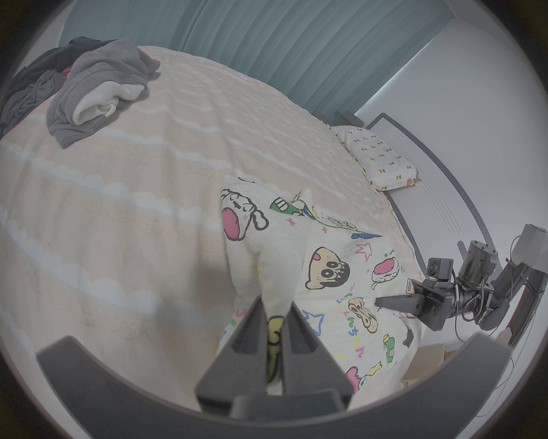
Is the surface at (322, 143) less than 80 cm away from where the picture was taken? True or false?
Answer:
true
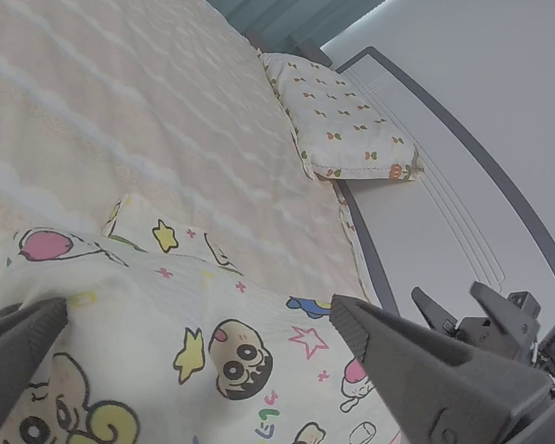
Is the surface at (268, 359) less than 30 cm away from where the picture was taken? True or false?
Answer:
true
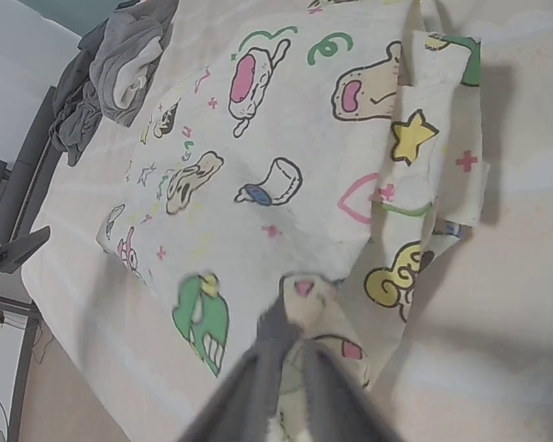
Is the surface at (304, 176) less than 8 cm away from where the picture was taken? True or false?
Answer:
false
